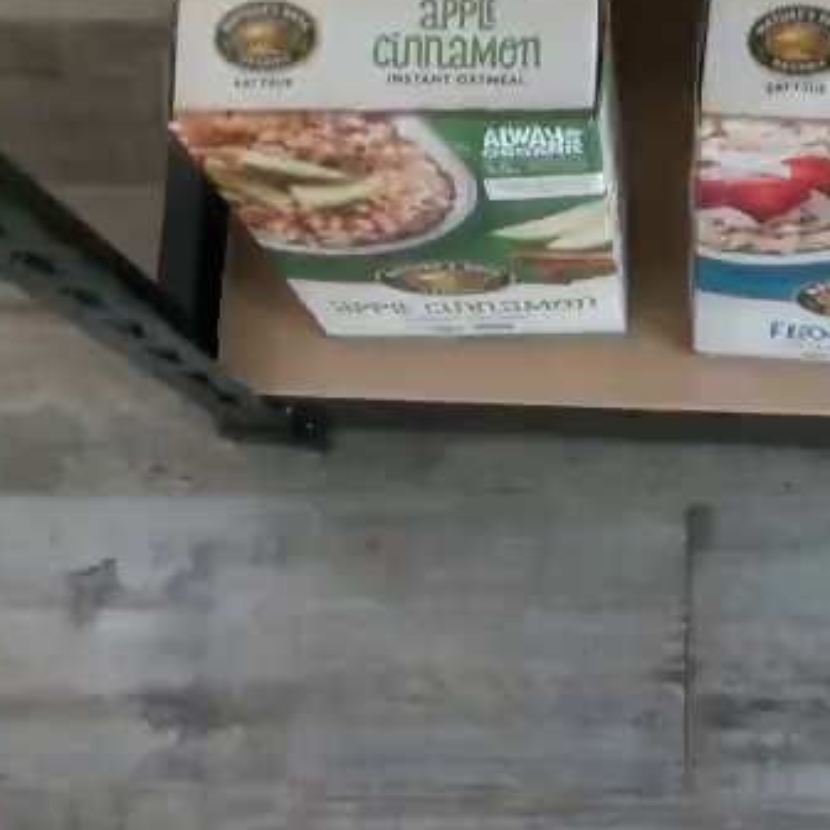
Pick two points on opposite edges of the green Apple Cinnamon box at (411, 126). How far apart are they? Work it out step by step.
Real span ~ 12.6 cm
Endpoints: (174, 129), (611, 124)
Span in the image = sqrt((611 - 174)**2 + (129 - 124)**2) = 437 px
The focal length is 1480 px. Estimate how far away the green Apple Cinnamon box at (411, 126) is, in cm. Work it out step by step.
Depth = focal length * real span / span in the image = 1480 * 12.6 / 437 = 42.7 cm
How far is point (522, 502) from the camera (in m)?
0.69
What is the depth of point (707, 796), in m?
0.67
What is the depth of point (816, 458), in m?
0.69
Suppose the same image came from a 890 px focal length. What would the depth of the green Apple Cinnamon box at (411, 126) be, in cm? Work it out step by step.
Depth = focal length * real span / span in the image = 890 * 12.6 / 437 = 25.7 cm
